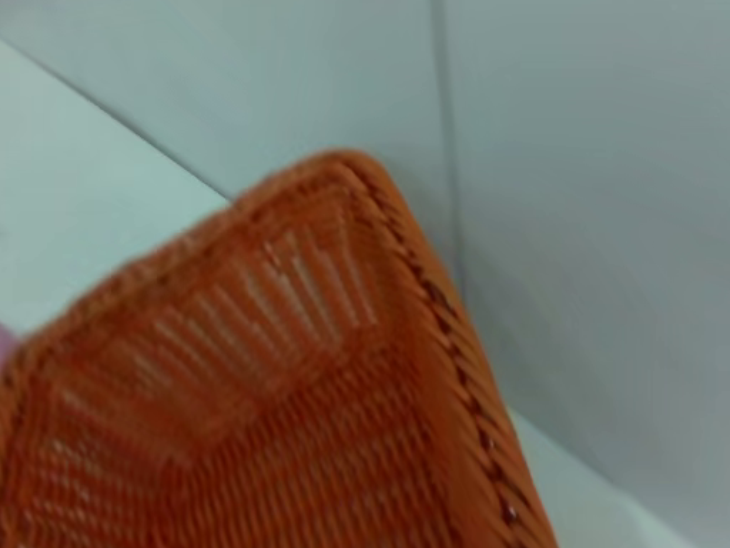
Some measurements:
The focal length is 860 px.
The distance from the camera to the point at (213, 358) comes out to 0.441 meters.
Going straight from the point at (692, 308) to the point at (374, 112) covers 0.155 meters.
The distance from the camera to the point at (233, 46) comes out to 0.441 meters.
